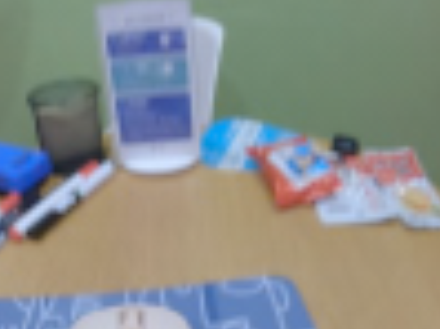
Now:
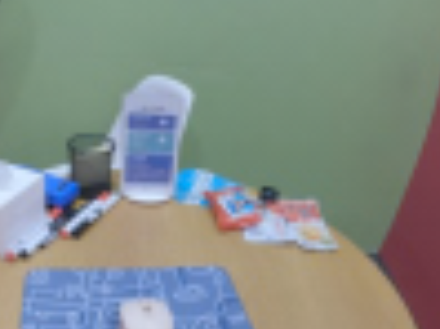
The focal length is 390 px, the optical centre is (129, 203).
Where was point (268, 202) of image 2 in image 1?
[347, 156]
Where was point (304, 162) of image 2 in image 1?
[370, 113]
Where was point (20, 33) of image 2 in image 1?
out of view
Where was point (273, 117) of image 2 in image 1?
[328, 61]
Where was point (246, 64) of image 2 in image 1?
out of view
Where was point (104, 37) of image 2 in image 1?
out of view
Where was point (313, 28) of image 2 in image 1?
out of view
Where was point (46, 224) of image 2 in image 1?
out of view
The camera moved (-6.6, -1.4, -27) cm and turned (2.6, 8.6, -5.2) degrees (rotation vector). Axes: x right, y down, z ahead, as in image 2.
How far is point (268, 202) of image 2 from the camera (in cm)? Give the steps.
In image 1: (347, 156)
Lens distortion: too large to triangulate
Depth: about 76.7 cm
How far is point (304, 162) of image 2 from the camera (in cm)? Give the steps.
In image 1: (370, 113)
Lens distortion: too large to triangulate
Depth: about 154.0 cm
